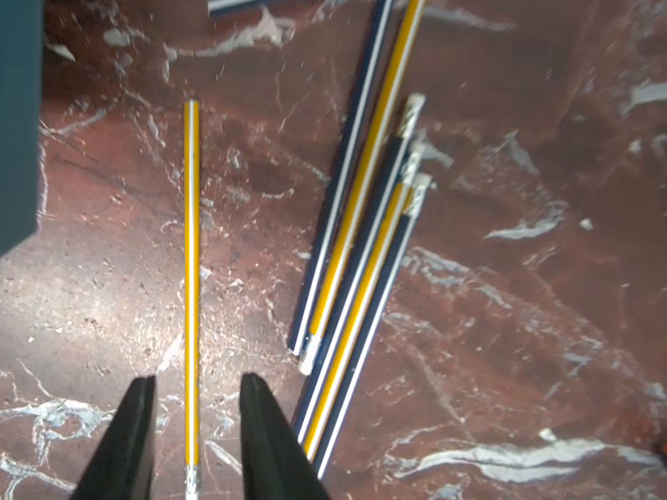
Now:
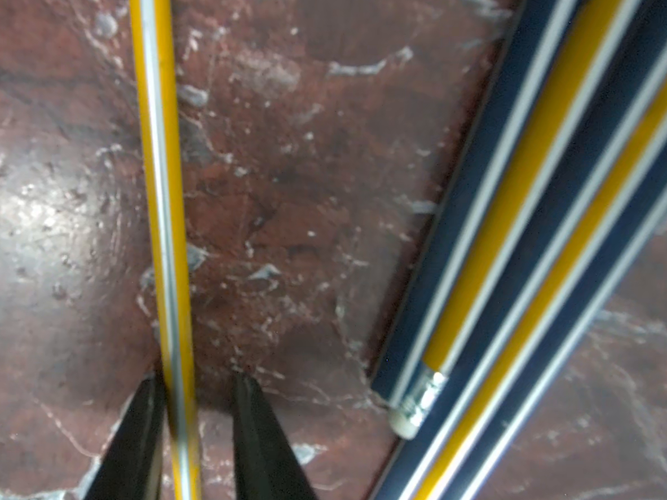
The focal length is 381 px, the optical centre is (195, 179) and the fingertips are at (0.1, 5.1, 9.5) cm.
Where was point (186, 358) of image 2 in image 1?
[198, 323]
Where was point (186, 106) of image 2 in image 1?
[204, 206]
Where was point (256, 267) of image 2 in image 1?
[232, 280]
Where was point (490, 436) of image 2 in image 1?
[347, 377]
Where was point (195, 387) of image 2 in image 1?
[200, 343]
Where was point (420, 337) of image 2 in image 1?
[304, 318]
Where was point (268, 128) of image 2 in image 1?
[237, 217]
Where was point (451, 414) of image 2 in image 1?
[325, 362]
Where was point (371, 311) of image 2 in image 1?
[286, 306]
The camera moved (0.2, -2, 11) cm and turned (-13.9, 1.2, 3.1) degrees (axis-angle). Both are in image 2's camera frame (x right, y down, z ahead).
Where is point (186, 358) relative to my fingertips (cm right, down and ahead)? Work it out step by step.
Match in image 1: (198, 323)
Lens distortion: small
Corrected for the turn = (198, 323) rotated by (13.9, -1.2, -3.1) degrees = (195, 224)
Disparity in y = 224 - 358 = -134 px
Pixels from centre = 224 - 179 = 45 px
Depth = (focal length * move down - pixels from centre * move ahead) / disparity = (381 * (-2) - 45 * 11) / (-134) = (-762 - 495) / (-134) = -1257 / (-134) = 9.4 cm
Right of the camera ≈ -0.2 cm
Down from the camera ≈ 4.1 cm
Offset = (right, down, depth) - fingertips = (-0.2, 4.1, 9.4) - (0.1, 5.1, 9.5) = (-0.3, -1.0, -0.1) cm
Between the fingers? yes
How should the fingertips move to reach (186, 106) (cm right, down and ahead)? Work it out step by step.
Match in image 1: (204, 206)
Lens distortion: small
Corrected for the turn = (204, 206) rotated by (13.9, -1.2, -3.1) degrees = (195, 113)
Disparity in x = 195 - 186 = 9 px, too small to triangulate
Depth ≈ 7.6 cm
Right of the camera = (x - centre x) * depth / focal length = (186 - 195) * 7.6 / 381 = -0.2 cm
Down from the camera = (y - centre y) * depth / focal length = (106 - 179) * 7.6 / 381 = -1.5 cm
Offset = (right, down, depth) - fingertips = (-0.2, -1.5, 7.6) - (0.1, 5.1, 9.5) = (-0.3, -6.6, -1.9) cm
Between the fingers? no
